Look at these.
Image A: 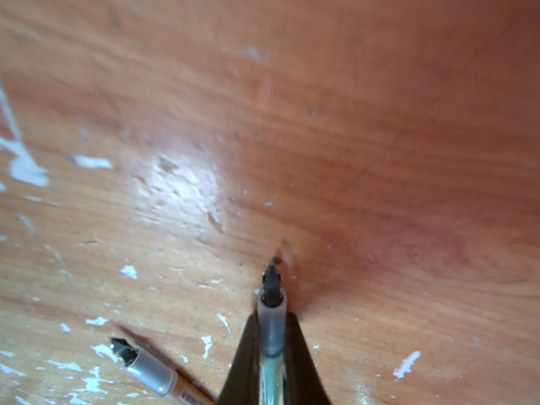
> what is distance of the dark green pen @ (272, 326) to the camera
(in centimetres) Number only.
9.2
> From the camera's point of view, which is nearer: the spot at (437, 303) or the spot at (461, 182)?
spot at (461, 182)
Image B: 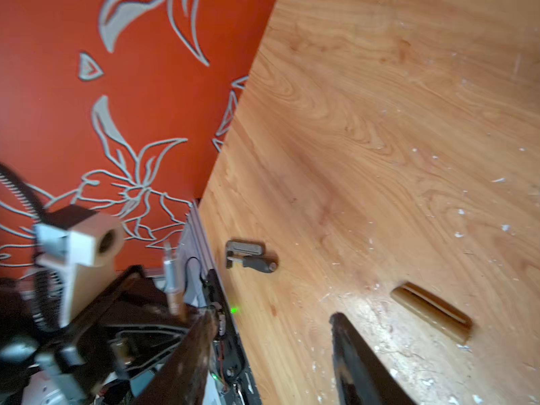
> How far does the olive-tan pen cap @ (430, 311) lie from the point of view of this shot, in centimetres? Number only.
19.1
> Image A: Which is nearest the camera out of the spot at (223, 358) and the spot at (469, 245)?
spot at (469, 245)
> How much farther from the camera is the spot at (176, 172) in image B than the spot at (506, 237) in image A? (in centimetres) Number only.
51.2
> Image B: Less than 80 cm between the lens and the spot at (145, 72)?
Yes
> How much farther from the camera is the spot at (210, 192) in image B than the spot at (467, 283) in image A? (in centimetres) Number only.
48.7
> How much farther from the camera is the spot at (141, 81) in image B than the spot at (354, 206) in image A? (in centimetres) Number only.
36.4
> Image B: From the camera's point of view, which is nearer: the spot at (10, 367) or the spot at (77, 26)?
spot at (10, 367)
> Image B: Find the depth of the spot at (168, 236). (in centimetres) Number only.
71.0
